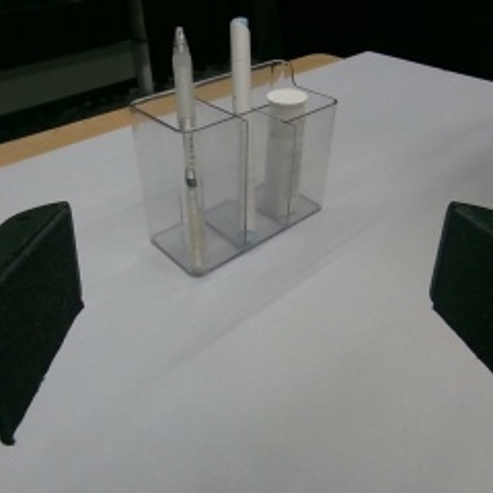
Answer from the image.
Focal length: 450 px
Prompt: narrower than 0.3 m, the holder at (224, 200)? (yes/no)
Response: yes

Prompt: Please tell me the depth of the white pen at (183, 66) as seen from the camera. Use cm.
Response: Depth: 26.8 cm.

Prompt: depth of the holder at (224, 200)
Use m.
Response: Depth: 0.272 m.

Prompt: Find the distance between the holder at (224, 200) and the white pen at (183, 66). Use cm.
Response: Around 8.4 cm.

